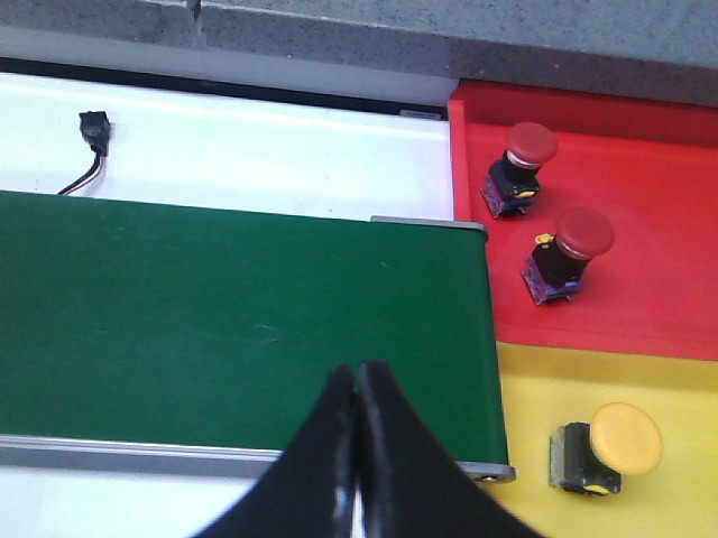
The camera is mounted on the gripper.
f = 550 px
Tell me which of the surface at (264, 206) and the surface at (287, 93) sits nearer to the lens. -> The surface at (264, 206), by the look of it.
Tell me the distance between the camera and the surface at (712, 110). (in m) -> Depth: 0.478 m.
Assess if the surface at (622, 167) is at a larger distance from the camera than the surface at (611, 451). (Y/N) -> Y
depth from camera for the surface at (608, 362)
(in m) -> 0.373 m or so.
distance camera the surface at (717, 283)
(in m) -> It's about 0.437 m away.
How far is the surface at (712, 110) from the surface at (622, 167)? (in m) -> That's roughly 0.086 m.
